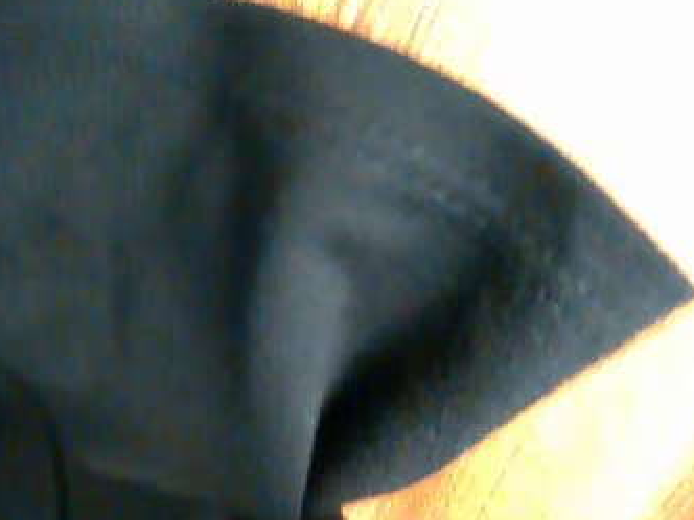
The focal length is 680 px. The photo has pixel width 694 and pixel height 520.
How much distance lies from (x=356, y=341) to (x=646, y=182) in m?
0.06

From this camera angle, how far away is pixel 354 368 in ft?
0.46

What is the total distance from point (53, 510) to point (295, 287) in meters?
0.09

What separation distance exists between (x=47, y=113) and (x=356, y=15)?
0.188 feet

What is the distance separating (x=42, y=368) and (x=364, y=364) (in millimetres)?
69

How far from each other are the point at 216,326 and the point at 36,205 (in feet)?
0.14

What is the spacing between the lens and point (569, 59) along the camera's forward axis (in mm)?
119

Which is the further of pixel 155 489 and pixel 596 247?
pixel 155 489

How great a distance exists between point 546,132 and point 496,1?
2.5 cm

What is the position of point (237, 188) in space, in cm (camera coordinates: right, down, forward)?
(-2.0, -1.3, 12.4)

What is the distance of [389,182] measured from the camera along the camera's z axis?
0.410ft

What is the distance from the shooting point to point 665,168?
0.418 ft

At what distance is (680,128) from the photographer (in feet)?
0.41

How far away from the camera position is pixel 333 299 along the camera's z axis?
0.13 meters

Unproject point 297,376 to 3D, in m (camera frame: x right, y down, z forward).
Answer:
(-0.010, 0.024, 0.137)

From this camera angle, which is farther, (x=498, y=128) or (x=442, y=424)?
(x=442, y=424)

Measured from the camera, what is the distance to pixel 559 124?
123mm

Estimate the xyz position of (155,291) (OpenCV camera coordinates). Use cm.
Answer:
(-3.8, 0.6, 13.3)

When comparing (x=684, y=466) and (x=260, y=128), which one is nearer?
(x=260, y=128)

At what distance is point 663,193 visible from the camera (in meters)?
0.13

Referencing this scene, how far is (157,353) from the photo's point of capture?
138 millimetres
